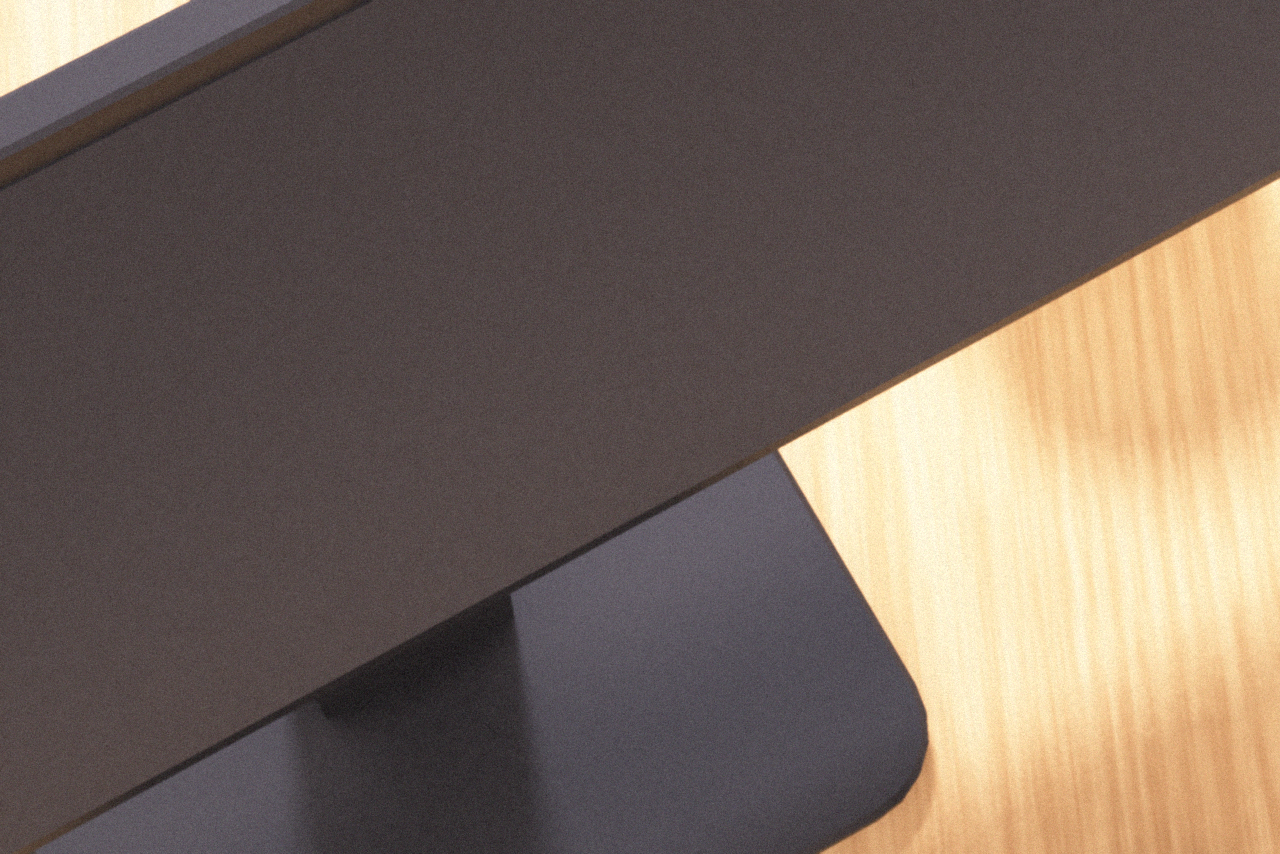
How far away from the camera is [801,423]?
2.626 ft

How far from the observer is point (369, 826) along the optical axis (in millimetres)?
862

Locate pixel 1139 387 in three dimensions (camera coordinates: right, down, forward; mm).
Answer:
(133, -11, 903)

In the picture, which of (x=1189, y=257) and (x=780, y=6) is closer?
(x=780, y=6)

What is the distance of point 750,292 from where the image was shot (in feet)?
2.219

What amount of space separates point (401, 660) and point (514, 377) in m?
0.222

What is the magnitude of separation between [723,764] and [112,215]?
1.379 ft

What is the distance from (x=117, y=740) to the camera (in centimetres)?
73.5

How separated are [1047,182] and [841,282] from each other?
0.052 m

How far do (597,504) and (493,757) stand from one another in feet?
0.401

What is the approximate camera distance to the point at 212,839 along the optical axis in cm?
86.1

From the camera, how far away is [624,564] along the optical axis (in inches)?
34.65

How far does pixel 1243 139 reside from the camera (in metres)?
0.775

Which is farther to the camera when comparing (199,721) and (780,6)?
(199,721)

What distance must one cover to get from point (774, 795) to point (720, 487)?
82mm

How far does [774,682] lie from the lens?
34.31 inches

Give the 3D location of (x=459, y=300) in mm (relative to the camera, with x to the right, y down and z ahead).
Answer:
(-31, -22, 586)

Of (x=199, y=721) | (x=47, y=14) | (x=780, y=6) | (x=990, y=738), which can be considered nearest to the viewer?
(x=780, y=6)

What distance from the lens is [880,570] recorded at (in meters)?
0.890

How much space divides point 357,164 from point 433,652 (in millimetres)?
372

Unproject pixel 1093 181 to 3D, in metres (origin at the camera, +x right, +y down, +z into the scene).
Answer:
(0.099, -0.054, 0.739)

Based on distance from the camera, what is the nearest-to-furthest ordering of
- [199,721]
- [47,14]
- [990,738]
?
[199,721]
[990,738]
[47,14]

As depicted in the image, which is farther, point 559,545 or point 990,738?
point 990,738
